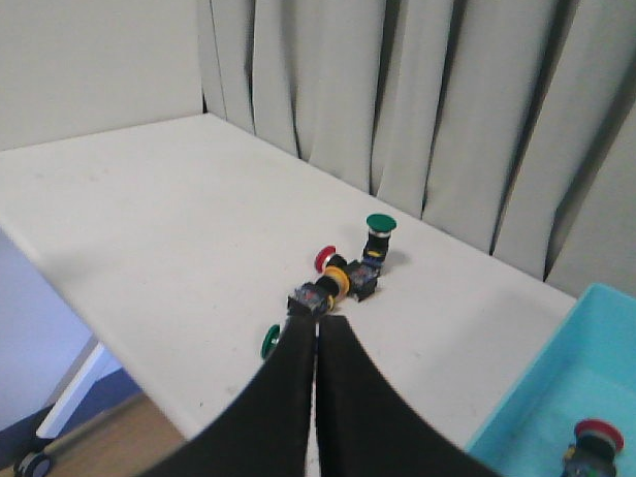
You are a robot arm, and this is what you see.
What depth would a depth sensor at the camera report for the spot at pixel (594, 205) (millimeters)?

579 mm

Is the distance from the camera to the spot at pixel (51, 340) greater than the distance to the spot at pixel (214, 410)? Reply YES or NO.

YES

Measure the spot at pixel (565, 271) to the spot at pixel (328, 181), straight line. Use millimeters.

391 mm

Which is closer to the camera if you compare the spot at pixel (604, 96) and the spot at pixel (565, 271)?

the spot at pixel (604, 96)

distance camera the spot at pixel (328, 181)
Use millimeters.

865 mm

Judging from the image, how far is the spot at pixel (423, 297) from the spot at pixel (51, 340) (millimeters)?

792 mm

